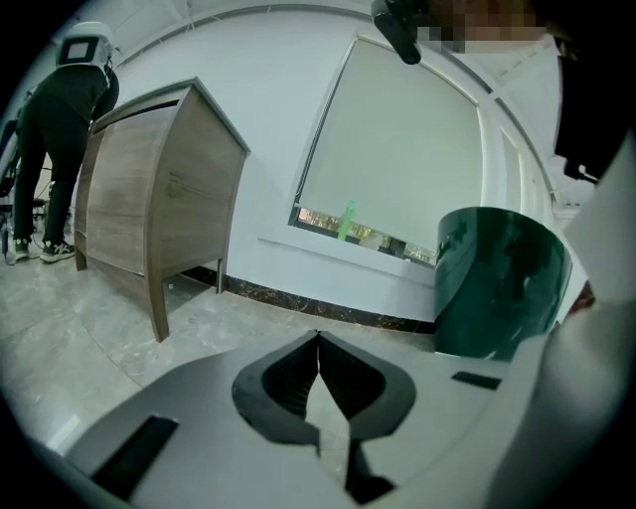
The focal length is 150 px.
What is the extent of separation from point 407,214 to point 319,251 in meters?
0.694

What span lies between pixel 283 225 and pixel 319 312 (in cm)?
51.2

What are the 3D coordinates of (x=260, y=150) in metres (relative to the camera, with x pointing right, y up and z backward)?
(-0.290, 0.551, -0.658)

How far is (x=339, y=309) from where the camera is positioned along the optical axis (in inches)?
32.12

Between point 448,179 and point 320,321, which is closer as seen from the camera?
point 320,321

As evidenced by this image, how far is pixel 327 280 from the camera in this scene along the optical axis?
78.8cm

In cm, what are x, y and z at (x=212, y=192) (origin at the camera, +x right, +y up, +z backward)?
(-41.1, 25.4, -49.4)

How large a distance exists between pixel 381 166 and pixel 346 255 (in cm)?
67.1

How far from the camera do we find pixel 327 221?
102.8 centimetres

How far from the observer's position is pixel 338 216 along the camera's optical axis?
3.007 ft

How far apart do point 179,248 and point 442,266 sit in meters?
1.089

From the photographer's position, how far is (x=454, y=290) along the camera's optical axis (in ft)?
1.743

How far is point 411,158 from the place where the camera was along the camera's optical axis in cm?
86.8

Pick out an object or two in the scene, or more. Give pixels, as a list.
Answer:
- person (60,118)
- cabinet (158,188)

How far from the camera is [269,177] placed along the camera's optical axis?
2.251 ft

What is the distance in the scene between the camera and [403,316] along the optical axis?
2.782 ft

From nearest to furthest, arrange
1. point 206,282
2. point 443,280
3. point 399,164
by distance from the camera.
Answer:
point 443,280 → point 206,282 → point 399,164

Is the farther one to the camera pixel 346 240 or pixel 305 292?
pixel 346 240
